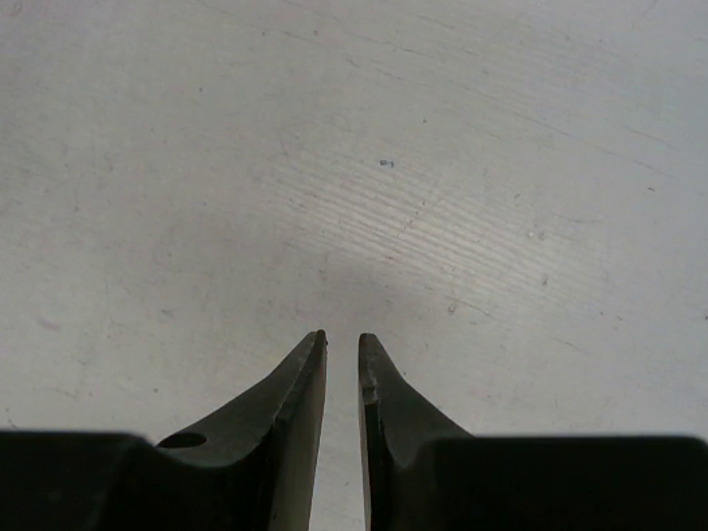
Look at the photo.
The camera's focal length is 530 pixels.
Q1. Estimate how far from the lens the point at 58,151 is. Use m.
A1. 0.261 meters

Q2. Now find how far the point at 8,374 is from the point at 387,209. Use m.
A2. 0.206 meters

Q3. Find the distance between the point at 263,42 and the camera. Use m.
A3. 0.259 meters

